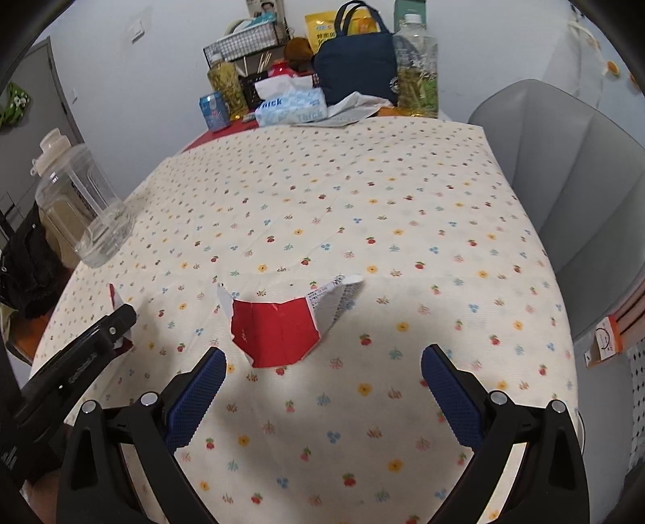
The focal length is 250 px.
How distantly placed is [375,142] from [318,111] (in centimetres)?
16.2

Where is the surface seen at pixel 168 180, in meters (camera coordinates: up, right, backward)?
(0.186, -0.299, -0.389)

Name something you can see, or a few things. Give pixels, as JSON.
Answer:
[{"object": "grey chair", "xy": [564, 181]}]

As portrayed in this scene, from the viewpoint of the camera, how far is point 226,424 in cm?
12.8

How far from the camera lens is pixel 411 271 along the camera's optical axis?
6.97 inches

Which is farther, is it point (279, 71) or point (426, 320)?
point (279, 71)

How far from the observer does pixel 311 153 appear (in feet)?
1.059

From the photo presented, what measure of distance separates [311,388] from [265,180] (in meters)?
0.254

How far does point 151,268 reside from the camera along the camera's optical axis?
23.3 centimetres

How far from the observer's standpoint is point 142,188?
0.408 meters

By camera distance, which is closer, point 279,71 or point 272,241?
point 272,241

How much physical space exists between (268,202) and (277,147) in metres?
0.165

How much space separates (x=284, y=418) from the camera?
0.128 m

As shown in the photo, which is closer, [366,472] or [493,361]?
[366,472]

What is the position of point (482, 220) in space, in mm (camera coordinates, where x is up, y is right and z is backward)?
(54, 155, -199)

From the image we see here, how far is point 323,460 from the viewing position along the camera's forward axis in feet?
0.361

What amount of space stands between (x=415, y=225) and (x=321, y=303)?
0.394 feet

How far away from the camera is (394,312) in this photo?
160 millimetres
